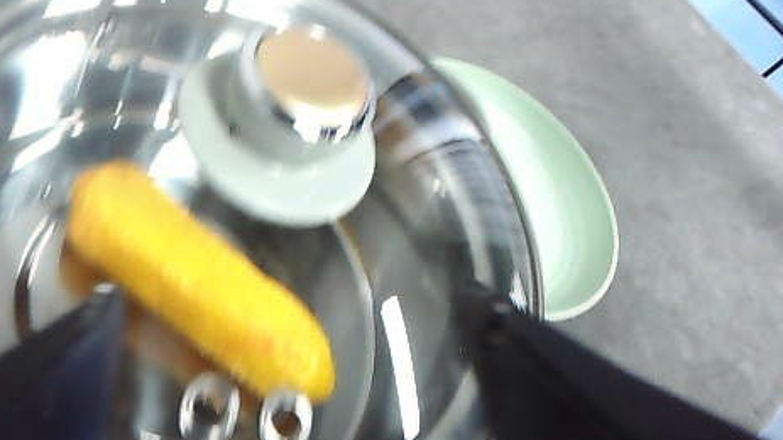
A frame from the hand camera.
real length of the yellow corn at (200, 281) - 13 centimetres
farther from camera (the plate at (570, 207) vs the yellow corn at (200, 281)) - The plate
depth to the lid at (65, 71) - 31 centimetres
the yellow corn at (200, 281) width - 4 centimetres
